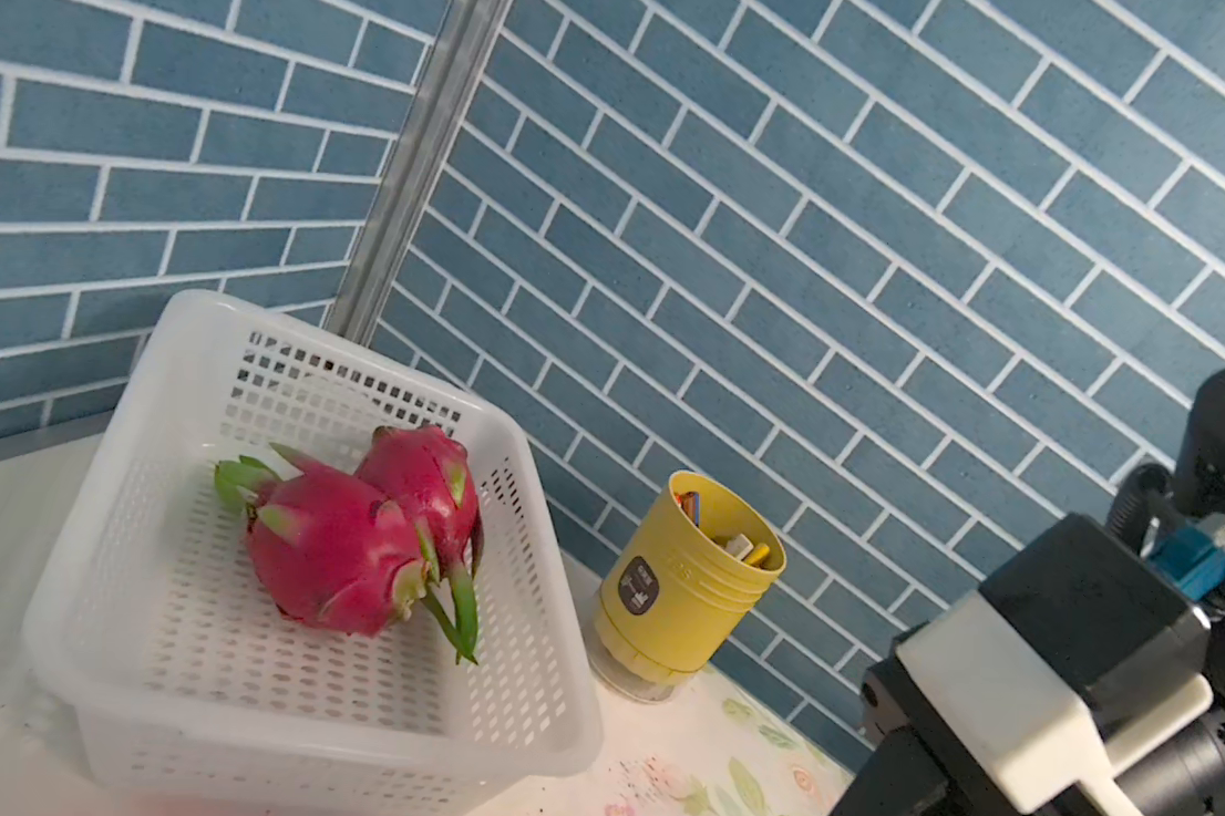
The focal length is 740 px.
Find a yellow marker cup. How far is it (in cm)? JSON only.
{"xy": [673, 597], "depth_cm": 57.0}
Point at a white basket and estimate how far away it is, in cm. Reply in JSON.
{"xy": [356, 749], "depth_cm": 31.8}
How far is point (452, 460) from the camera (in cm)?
54.1
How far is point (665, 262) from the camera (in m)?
0.670
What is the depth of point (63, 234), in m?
0.441
